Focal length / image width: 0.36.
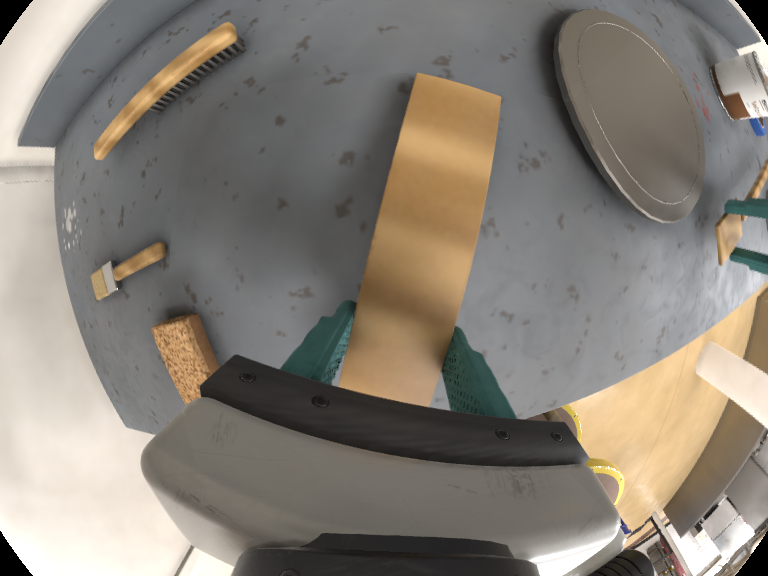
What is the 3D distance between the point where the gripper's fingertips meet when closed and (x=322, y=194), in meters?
0.12

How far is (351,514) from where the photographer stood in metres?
0.04

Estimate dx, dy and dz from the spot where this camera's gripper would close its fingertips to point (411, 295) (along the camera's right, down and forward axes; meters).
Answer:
(0.005, -0.024, -0.026)

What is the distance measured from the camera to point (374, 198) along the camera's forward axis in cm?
20.5

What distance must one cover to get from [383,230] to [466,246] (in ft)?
0.16

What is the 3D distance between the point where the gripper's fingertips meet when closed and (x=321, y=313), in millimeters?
80

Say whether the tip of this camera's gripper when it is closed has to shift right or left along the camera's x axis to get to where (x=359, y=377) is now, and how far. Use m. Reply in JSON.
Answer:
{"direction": "left", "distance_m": 0.026}

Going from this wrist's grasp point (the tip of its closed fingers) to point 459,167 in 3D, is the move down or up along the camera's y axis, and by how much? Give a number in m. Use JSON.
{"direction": "up", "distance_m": 0.100}

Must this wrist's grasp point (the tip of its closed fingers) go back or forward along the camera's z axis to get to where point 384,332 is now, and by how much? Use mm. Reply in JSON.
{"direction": "back", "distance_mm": 23}

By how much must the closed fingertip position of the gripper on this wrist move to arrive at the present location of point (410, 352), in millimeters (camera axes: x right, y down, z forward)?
(5, 10, -23)

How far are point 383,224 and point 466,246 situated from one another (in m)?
0.05

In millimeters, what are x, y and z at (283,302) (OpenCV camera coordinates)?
(-89, 13, 230)

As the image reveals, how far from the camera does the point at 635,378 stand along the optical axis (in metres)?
1.20

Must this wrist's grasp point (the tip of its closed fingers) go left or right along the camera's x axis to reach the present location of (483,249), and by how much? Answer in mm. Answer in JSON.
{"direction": "right", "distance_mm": 70}

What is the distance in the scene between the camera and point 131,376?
0.28 m

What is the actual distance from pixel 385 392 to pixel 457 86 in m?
0.21

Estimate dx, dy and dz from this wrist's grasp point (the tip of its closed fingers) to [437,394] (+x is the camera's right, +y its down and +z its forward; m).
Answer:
(0.040, 0.073, 0.060)

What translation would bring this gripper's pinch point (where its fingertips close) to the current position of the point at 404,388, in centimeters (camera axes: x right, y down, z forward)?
(0.2, 3.5, -2.0)

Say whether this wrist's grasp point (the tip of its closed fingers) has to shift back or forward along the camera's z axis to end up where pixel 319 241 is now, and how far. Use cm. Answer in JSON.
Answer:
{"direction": "forward", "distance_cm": 3.2}

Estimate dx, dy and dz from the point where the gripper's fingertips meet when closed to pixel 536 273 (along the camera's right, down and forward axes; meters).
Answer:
(0.121, -0.041, 0.027)
